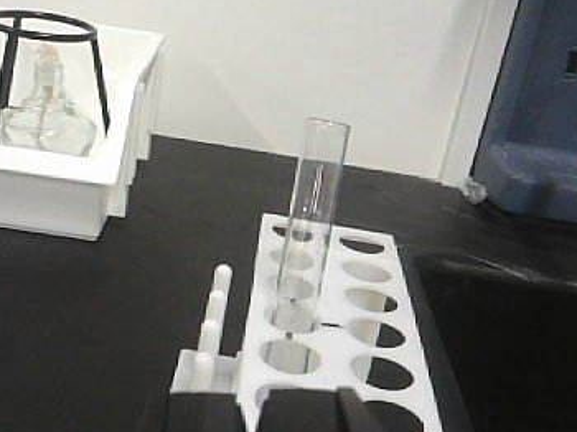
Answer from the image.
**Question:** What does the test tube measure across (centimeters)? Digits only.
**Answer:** 2.0

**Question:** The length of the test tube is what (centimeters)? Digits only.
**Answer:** 8.6

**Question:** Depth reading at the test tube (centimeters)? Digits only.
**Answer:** 34.4

